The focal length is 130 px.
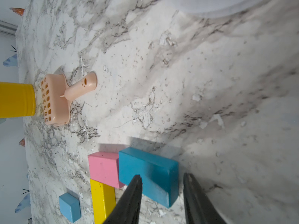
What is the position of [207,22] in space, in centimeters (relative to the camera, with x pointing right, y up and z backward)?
(4.0, 5.7, -8.2)

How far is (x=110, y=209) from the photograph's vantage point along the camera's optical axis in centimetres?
15.7

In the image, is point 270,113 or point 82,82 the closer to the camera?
point 270,113

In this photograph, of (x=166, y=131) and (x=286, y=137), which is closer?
(x=286, y=137)

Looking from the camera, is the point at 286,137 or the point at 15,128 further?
the point at 15,128

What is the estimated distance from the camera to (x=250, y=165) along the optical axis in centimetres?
7.1

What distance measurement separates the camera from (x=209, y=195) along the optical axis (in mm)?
88

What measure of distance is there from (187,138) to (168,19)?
9.1 centimetres

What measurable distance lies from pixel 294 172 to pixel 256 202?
1.05 inches

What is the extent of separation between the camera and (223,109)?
7.9cm

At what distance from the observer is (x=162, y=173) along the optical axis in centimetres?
9.5

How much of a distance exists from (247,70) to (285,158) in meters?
0.049

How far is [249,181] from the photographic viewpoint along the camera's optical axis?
0.072m

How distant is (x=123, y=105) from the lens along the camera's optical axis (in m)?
0.143

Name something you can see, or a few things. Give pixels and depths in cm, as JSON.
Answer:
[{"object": "teal rectangular block", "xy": [134, 162], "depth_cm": 11.4}, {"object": "pink block", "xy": [104, 168], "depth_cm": 14.7}]

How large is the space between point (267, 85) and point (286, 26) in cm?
2.8

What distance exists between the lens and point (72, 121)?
0.230m

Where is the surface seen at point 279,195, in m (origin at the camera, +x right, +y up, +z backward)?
(0.072, -0.043, -0.064)
